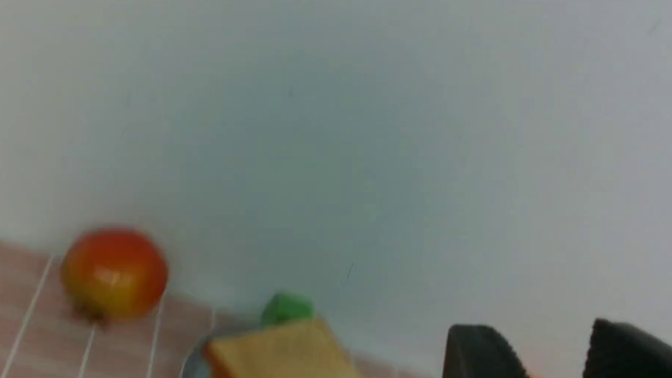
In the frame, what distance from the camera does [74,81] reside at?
1.601 ft

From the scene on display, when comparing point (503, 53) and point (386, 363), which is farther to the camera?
point (386, 363)

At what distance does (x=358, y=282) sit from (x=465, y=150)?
0.151 m

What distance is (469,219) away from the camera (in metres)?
0.554

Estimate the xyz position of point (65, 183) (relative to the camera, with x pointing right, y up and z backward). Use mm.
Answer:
(-220, 5, -532)

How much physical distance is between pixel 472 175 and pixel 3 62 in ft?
1.186

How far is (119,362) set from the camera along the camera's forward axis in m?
0.522

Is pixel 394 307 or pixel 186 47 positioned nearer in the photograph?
pixel 186 47

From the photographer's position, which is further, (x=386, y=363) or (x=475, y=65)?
(x=386, y=363)

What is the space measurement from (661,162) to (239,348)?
0.361m

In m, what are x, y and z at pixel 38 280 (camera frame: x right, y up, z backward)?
(-0.250, -0.077, -0.547)

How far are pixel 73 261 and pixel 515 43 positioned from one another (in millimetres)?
363

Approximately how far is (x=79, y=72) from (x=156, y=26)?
7.0 cm

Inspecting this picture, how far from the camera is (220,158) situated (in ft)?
1.721

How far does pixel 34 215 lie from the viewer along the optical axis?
0.546 metres

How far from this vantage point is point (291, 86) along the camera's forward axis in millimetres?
493

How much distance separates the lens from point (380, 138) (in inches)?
20.25

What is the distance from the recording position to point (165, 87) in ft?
1.619

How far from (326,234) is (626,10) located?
27.2 cm

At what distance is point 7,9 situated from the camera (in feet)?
1.501

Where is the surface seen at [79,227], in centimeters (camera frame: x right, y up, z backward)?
(-21.8, -3.2, -55.6)
